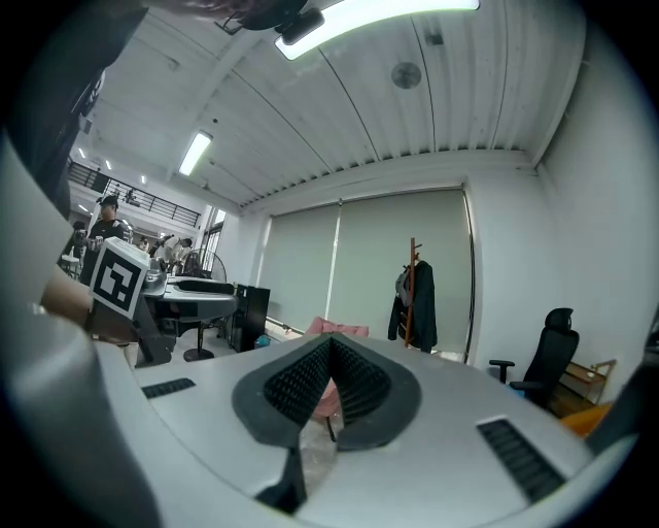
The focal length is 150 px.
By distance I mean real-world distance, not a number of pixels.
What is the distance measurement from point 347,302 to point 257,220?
106.44 inches

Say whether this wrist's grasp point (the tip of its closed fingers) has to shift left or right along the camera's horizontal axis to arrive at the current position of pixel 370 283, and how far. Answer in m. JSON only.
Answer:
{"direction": "right", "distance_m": 0.485}

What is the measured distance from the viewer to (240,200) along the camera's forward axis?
3.408 meters

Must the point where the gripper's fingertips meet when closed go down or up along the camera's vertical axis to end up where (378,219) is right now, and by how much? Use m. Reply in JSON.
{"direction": "up", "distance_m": 0.604}

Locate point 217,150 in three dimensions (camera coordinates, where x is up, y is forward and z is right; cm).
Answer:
(171.9, 180.5, -178.5)

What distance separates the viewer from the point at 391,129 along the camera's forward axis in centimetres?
135.0

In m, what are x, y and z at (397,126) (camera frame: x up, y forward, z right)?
(1.435, 1.290, 0.712)

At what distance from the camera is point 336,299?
207.1 cm

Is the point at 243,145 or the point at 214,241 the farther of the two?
the point at 214,241

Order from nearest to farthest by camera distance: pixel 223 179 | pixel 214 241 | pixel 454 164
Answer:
pixel 454 164 → pixel 223 179 → pixel 214 241

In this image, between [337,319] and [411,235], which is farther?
[337,319]

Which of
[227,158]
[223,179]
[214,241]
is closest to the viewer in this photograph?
[227,158]

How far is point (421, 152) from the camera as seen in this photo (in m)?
1.541

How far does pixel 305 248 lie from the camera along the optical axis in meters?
2.571

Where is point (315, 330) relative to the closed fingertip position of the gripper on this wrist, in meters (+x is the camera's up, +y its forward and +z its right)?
(-0.714, 1.487, -0.168)

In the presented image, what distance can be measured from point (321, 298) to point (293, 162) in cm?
208.4

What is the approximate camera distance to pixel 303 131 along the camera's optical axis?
1.555m

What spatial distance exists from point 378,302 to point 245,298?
1.868 metres

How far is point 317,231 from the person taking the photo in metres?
2.516

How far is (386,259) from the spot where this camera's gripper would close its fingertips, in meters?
1.877

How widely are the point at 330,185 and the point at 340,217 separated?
1.710 ft

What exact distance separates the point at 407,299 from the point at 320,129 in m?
2.031

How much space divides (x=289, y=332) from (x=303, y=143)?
2770mm

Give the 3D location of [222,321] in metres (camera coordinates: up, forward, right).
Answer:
(-1.054, 2.247, -1.866)

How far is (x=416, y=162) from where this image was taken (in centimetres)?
159.2

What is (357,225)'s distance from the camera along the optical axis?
85.01 inches

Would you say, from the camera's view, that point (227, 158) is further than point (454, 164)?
Yes
